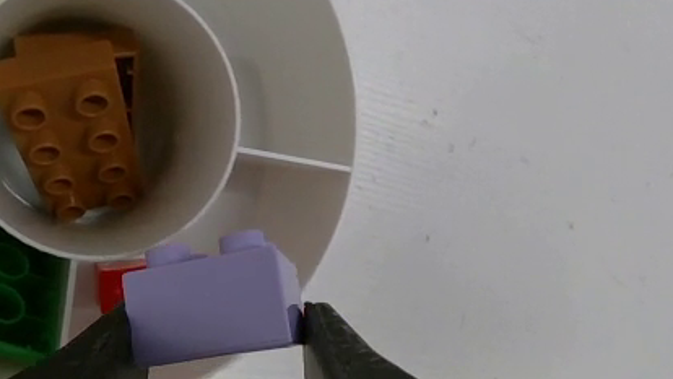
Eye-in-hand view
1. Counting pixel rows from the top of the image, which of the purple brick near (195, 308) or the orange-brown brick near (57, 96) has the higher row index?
the purple brick
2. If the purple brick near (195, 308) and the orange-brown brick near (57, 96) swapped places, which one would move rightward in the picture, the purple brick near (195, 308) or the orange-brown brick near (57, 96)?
the orange-brown brick
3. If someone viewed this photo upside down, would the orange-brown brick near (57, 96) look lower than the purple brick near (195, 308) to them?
yes
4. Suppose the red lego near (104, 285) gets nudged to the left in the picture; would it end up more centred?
no
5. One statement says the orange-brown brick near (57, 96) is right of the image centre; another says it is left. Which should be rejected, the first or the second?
the first
